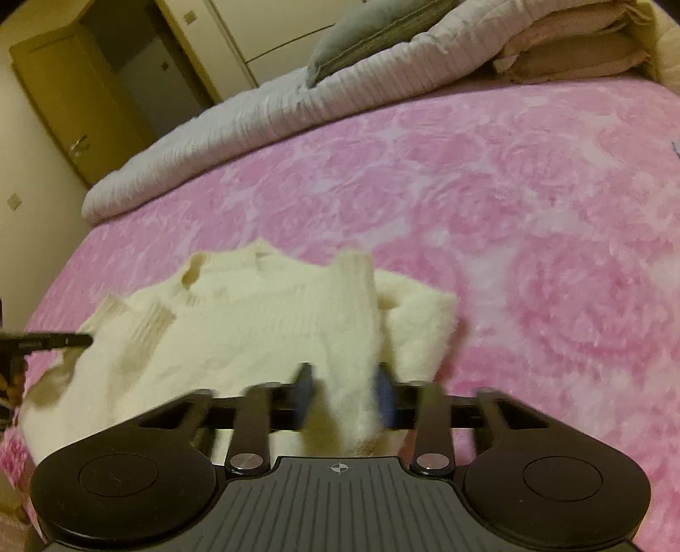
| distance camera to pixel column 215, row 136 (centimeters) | 62.8 |
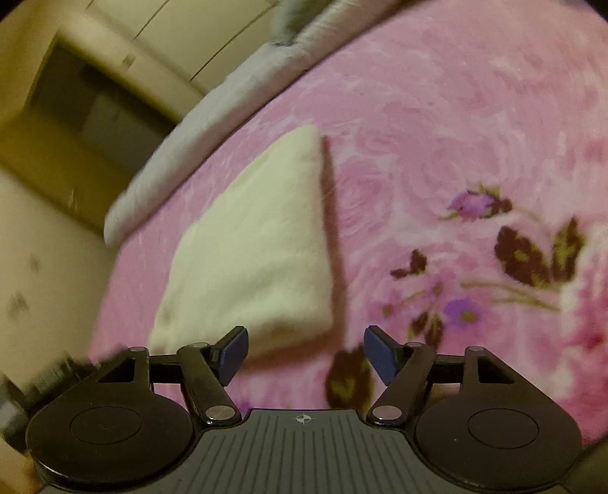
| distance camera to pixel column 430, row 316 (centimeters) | 15.8 |
